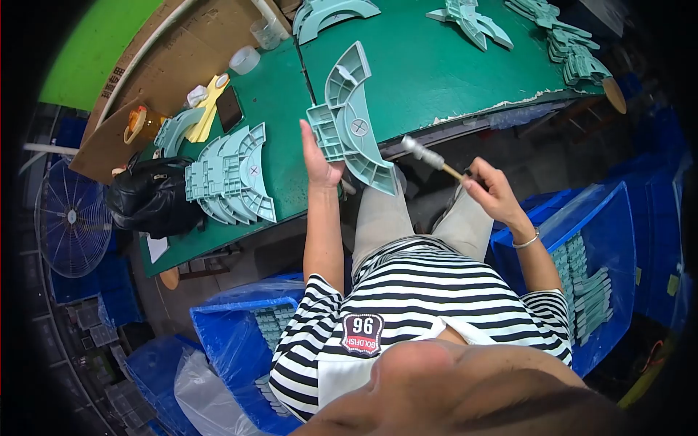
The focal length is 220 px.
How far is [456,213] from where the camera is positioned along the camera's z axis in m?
0.642

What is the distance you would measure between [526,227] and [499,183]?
0.095m

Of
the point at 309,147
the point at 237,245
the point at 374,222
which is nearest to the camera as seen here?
the point at 309,147

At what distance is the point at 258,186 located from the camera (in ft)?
1.584

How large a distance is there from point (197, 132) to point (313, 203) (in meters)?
0.555

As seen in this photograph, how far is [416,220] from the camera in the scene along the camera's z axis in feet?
3.790

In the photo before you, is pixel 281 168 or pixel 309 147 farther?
pixel 281 168

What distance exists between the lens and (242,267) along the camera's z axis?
141.4cm

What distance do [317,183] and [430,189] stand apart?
0.921m

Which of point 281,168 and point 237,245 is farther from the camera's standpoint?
point 237,245

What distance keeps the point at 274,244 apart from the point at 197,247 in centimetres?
81.2

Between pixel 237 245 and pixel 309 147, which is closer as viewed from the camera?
pixel 309 147

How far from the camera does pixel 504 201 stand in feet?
0.934

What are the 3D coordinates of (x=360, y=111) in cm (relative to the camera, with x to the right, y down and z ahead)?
(0.5, -16.5, 30.6)

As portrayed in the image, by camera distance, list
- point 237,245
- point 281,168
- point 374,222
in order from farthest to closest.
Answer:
point 237,245 → point 374,222 → point 281,168

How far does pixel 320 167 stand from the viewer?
1.177 ft

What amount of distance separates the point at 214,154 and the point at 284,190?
222 mm

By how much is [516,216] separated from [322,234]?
33.8cm

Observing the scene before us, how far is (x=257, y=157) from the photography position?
48.9 cm

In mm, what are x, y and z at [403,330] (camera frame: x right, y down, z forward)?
(53, 125, 230)

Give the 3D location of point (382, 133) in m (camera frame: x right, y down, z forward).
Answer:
(0.054, -0.186, 0.449)

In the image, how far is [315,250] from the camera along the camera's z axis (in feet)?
1.335

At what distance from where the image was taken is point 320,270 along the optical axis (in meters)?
0.406
